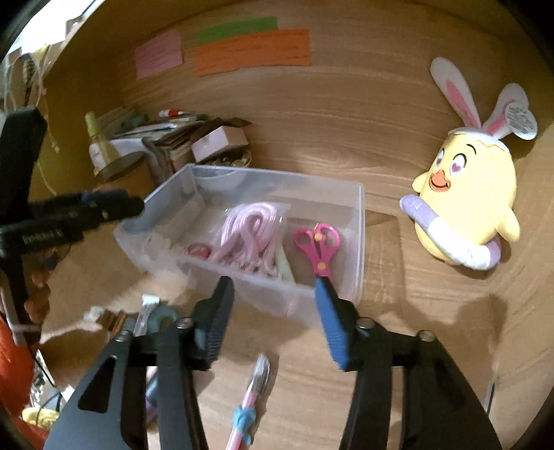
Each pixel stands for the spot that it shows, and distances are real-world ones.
Measured point to point, the point at (x=380, y=176) and the point at (x=362, y=71) are seven inches apart.
From the viewpoint of this photo, the point at (x=380, y=176) is thirteen inches away.
The depth of the point at (x=190, y=271) is seven inches.
